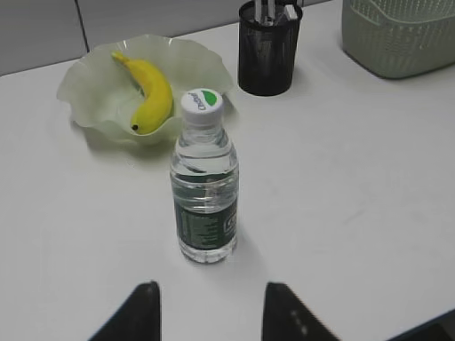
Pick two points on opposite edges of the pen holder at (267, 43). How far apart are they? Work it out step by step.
Physical size ~ 7.3 cm
Edge pixels: (239, 47), (295, 48)
Size in the image = sqrt((295 - 239)**2 + (48 - 47)**2) = 56 px
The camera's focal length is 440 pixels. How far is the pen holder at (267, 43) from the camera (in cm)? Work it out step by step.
Depth = focal length * physical size / size in the image = 440 * 7.3 / 56 = 57.4 cm
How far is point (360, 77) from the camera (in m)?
0.631
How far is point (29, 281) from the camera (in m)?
0.415
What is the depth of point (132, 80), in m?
0.619
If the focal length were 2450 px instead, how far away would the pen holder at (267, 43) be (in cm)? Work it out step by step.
Depth = focal length * physical size / size in the image = 2450 * 7.3 / 56 = 319.4 cm
